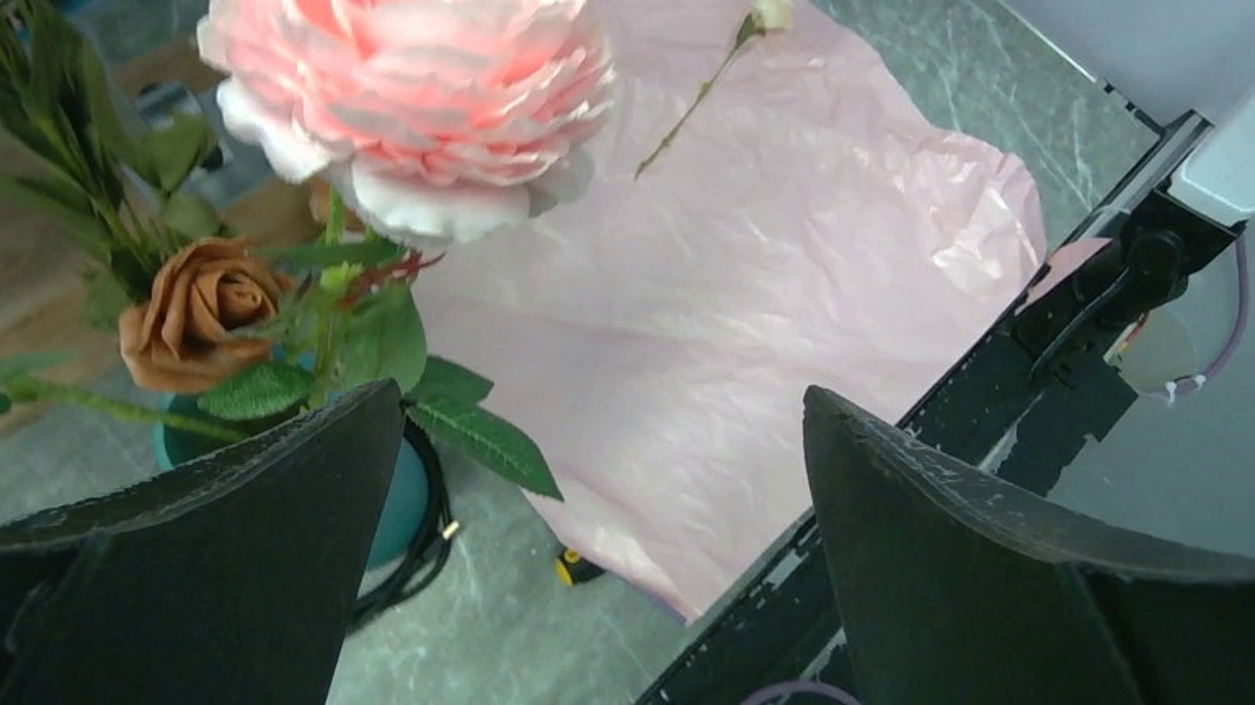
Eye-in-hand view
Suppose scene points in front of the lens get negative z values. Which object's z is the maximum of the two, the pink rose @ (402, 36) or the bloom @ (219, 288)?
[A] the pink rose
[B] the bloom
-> A
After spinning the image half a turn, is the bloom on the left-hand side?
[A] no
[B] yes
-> A
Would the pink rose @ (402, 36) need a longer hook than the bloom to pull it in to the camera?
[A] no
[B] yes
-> A
